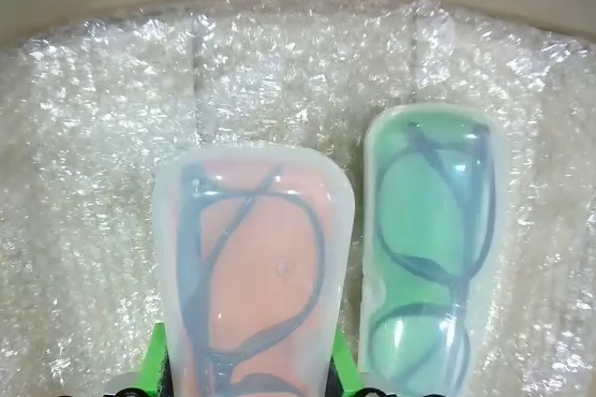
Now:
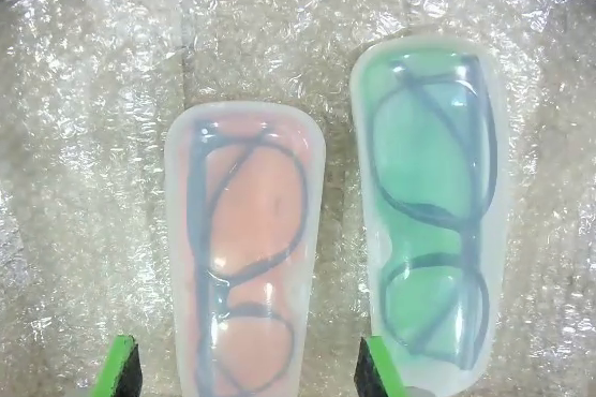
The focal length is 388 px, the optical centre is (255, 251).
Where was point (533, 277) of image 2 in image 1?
[526, 316]
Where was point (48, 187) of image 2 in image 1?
[66, 238]
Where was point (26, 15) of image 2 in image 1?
[38, 68]
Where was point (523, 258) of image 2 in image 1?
[517, 301]
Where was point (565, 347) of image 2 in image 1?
[556, 381]
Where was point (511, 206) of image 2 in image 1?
[506, 255]
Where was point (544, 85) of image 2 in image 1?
[541, 139]
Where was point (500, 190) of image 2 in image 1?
[495, 242]
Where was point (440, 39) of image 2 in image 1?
[443, 102]
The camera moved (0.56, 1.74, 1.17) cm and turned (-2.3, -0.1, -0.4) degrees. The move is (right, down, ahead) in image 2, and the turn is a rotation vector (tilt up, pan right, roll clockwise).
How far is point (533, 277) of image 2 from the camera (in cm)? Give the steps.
In image 1: (526, 316)
Lens distortion: too large to triangulate
Depth by eye ≈ 16.5 cm
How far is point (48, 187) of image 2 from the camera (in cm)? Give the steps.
In image 1: (66, 238)
Lens distortion: too large to triangulate
Depth by eye ≈ 17.2 cm
